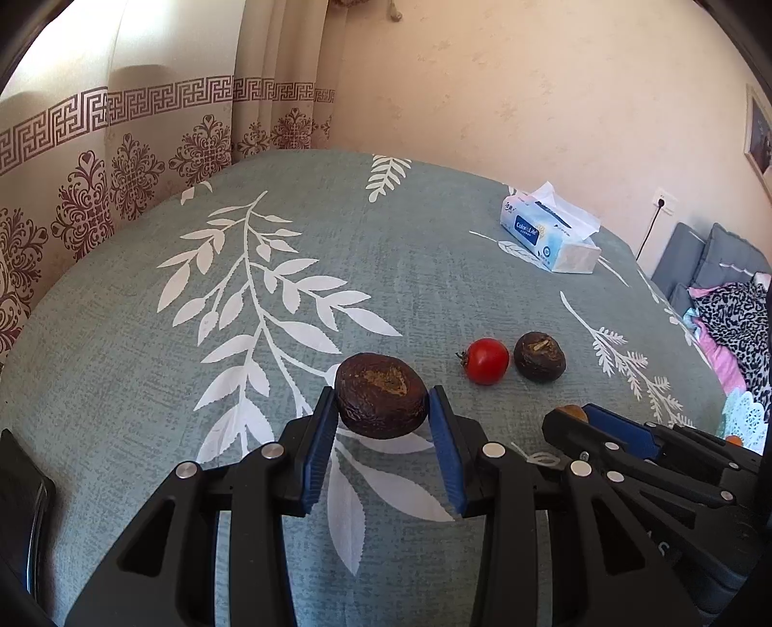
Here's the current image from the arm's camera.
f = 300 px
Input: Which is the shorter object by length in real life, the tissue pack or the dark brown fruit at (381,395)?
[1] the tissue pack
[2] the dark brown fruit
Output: 2
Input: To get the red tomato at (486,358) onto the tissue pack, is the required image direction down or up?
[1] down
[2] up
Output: 2
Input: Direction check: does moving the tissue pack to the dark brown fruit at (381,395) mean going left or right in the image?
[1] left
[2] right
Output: 1
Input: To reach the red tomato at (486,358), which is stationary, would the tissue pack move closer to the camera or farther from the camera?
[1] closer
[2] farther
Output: 1
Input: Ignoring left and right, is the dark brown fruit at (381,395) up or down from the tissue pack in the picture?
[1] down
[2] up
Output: 1
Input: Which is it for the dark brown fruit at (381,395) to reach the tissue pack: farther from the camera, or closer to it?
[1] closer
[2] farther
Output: 2
